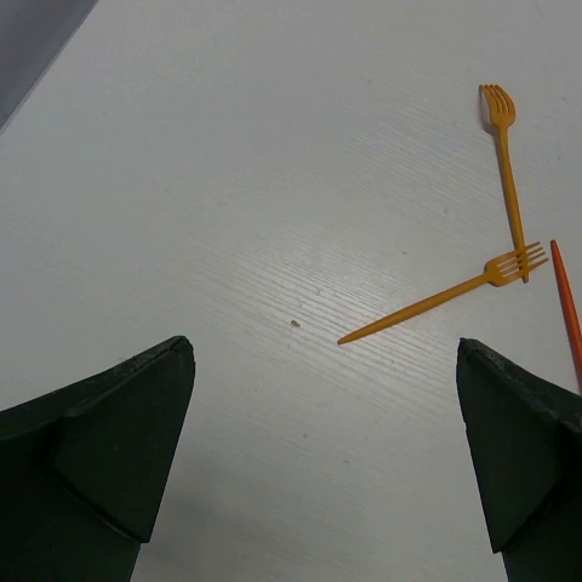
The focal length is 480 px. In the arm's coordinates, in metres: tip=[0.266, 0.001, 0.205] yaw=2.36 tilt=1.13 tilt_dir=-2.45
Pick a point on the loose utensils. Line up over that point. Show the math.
Loose utensils: pixel (441, 301)
Going straight down, the gripper lands at: (278, 384)
Offset right in the image ≈ 0.123 m
Offset up in the image ≈ 0.064 m
Image right, in the arm's axes = (cos(yaw), sin(yaw)) = (cos(2.36), sin(2.36)) = (-0.710, 0.704)
Image up, in the arm's axes = (-sin(yaw), cos(yaw)) = (-0.704, -0.710)
Move = offset right * image right + offset up * image up = 0.123 * (-0.710, 0.704) + 0.064 * (-0.704, -0.710) = (-0.132, 0.041) m
Target = tip + move = (0.266, 0.001) + (-0.132, 0.041) = (0.134, 0.042) m
Length of the move = sqrt((-0.132)^2 + 0.041^2) = 0.138 m
Lined up before the move (within 0.02 m)? 0.138 >= 0.02, so no
